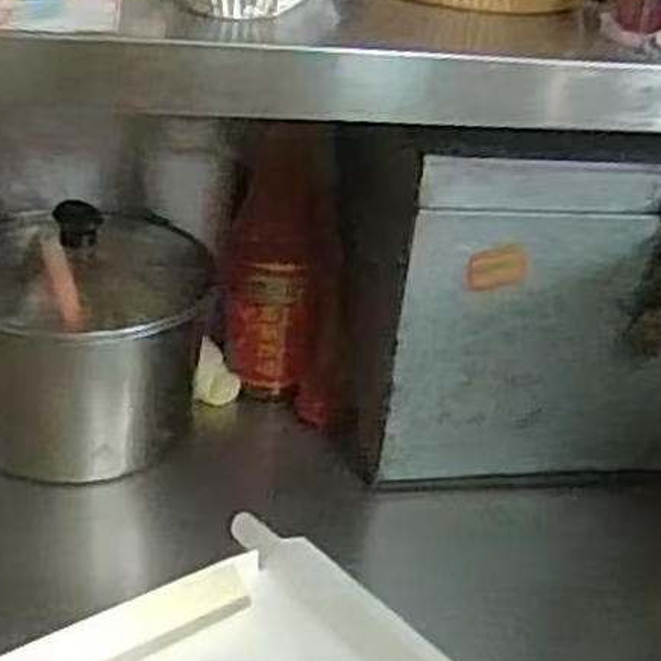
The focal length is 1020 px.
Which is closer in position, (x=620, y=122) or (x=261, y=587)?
(x=261, y=587)

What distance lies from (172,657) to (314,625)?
3.24 inches

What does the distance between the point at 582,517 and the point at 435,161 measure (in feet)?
1.144

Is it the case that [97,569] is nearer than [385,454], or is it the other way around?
[385,454]

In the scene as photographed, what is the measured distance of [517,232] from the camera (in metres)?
0.646

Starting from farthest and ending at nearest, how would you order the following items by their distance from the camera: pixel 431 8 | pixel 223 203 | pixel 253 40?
pixel 223 203 > pixel 431 8 > pixel 253 40

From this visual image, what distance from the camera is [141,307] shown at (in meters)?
0.754

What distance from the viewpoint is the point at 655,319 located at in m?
0.684

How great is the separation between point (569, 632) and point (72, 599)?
38.6 centimetres

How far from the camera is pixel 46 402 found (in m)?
0.724

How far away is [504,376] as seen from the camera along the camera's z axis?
0.695m

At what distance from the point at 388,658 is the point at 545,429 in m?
0.221

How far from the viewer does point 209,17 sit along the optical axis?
0.542 metres

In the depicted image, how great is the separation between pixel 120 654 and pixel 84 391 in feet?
0.746

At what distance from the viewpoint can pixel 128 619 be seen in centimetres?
56.6

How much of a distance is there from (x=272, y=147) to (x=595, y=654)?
457 mm

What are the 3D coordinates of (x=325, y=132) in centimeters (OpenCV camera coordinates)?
(-0.4, -14.7, 76.0)

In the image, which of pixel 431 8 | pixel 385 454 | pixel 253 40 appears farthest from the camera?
pixel 385 454

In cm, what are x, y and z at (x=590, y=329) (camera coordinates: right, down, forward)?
(17.2, -0.1, 68.5)

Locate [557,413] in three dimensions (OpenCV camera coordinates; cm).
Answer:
(15.6, 5.7, 71.3)

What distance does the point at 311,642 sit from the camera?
1.883ft

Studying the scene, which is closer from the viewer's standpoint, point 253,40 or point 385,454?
point 253,40

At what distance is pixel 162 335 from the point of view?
698 mm
